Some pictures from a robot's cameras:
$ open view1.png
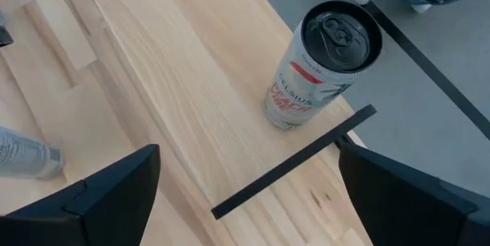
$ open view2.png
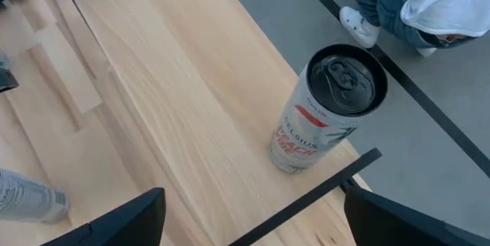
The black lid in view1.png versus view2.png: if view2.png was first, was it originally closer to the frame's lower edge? Yes.
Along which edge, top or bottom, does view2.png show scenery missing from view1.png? Top.
